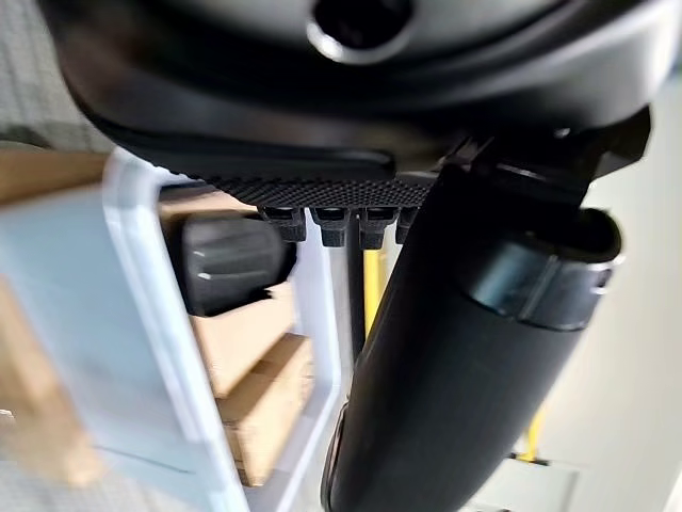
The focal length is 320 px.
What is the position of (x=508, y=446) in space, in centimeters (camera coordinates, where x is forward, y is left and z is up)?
(6.4, -3.0, -3.5)

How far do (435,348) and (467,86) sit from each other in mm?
41

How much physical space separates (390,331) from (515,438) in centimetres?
3.2

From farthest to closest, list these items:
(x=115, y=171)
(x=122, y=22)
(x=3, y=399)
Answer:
1. (x=3, y=399)
2. (x=115, y=171)
3. (x=122, y=22)

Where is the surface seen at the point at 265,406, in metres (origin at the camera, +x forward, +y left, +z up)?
(0.536, 0.149, -0.228)

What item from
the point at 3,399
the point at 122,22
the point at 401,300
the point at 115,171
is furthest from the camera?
the point at 3,399

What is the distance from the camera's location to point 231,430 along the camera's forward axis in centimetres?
49.2

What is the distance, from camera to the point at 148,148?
60mm

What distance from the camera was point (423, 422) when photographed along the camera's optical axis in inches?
2.48

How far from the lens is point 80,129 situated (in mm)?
618

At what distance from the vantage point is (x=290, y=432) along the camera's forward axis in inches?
24.22

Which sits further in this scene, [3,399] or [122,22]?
[3,399]

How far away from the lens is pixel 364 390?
7.2 cm

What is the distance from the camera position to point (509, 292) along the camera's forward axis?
49 mm

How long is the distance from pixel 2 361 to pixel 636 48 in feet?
2.117

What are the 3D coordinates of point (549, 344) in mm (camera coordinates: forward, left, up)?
(52, -31, -12)

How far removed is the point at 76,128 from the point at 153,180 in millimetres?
526

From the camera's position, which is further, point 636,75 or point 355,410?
point 355,410

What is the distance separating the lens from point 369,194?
90 mm

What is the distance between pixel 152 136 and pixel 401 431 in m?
0.072

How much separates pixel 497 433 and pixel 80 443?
25.80 inches

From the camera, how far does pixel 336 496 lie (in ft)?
0.276

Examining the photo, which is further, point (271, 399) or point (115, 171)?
point (271, 399)
